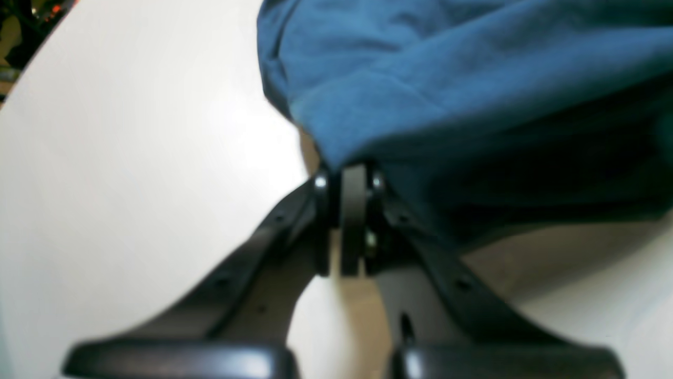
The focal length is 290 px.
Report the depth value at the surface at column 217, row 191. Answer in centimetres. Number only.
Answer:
19.8
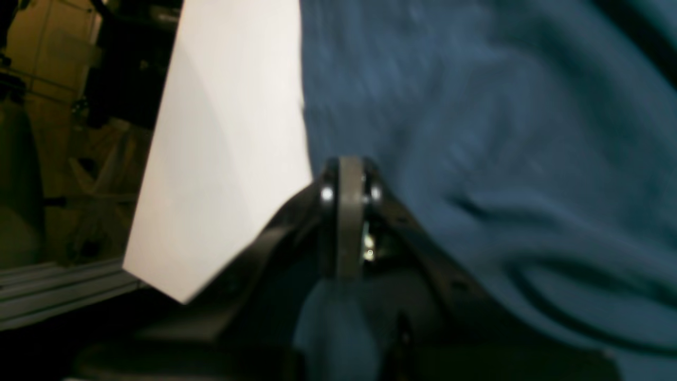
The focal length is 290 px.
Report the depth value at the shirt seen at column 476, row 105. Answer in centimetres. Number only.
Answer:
16.0
